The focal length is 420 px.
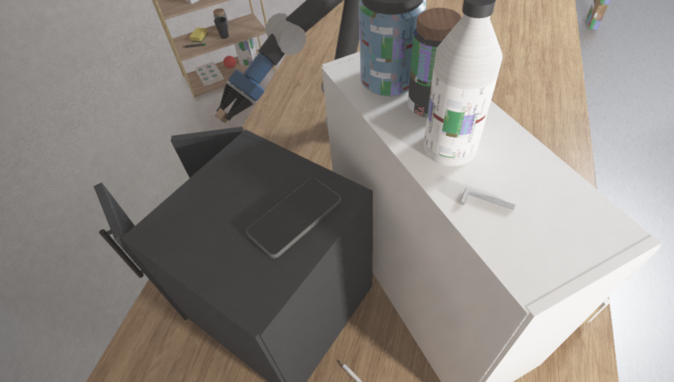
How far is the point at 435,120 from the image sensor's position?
0.506 meters

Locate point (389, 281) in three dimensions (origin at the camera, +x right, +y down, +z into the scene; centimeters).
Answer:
(10.2, 17.7, 83.0)

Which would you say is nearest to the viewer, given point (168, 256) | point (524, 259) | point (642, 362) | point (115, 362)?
point (524, 259)

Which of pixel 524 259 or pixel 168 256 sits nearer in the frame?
pixel 524 259

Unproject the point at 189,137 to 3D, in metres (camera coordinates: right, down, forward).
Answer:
(-0.267, -0.097, 0.767)

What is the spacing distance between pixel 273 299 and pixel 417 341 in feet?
1.233

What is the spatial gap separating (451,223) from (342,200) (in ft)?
0.672

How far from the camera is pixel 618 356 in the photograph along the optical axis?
1438 millimetres

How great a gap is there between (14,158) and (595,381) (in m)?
2.683

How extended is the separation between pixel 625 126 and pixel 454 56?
2.145 m

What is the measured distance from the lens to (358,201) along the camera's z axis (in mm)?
651

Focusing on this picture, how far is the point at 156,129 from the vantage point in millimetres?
2324

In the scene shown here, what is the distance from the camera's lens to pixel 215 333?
2.484ft

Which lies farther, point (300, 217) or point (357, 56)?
point (357, 56)

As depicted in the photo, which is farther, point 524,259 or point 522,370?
point 522,370

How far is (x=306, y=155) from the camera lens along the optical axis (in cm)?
115.7

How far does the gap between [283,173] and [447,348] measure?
0.383 m

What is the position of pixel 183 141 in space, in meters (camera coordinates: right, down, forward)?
(-0.280, -0.090, 0.770)

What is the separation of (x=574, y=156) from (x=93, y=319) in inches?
69.04

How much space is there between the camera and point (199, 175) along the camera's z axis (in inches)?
27.82

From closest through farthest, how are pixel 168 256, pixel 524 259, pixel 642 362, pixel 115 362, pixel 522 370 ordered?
pixel 524 259 → pixel 168 256 → pixel 522 370 → pixel 115 362 → pixel 642 362

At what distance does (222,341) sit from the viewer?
796 mm

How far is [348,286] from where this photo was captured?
29.75 inches
